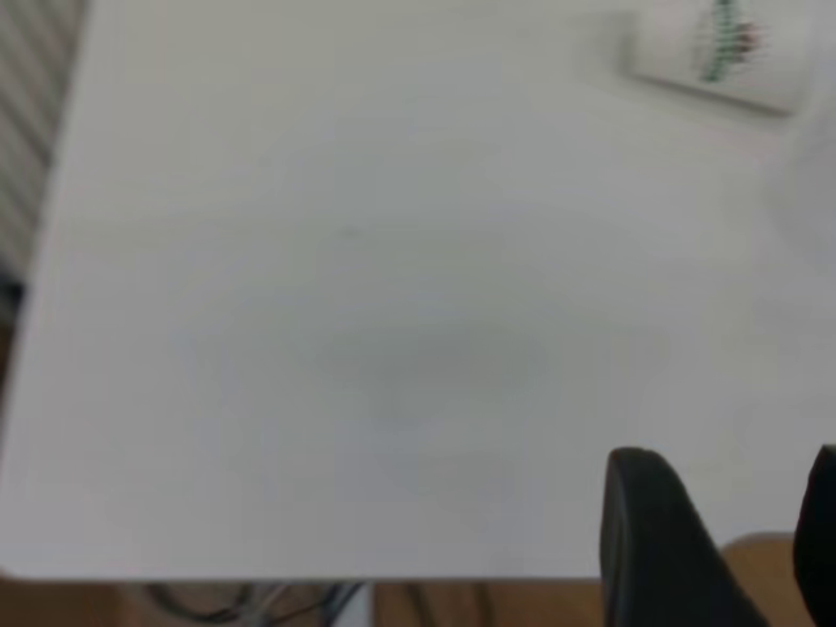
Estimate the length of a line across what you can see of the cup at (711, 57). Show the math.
Real size ~ 13.0 cm
Edges: (630, 57), (809, 57)
Apparent size = 809 - 630 = 179 px
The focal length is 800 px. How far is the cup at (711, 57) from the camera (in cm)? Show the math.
Distance from the camera = focal length * real size / apparent size = 800 * 13.0 / 179 = 58.1 cm
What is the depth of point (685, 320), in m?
0.526
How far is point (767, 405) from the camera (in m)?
0.499
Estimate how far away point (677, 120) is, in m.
0.597
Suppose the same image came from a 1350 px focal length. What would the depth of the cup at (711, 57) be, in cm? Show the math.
Distance from the camera = focal length * real size / apparent size = 1350 * 13.0 / 179 = 98.0 cm
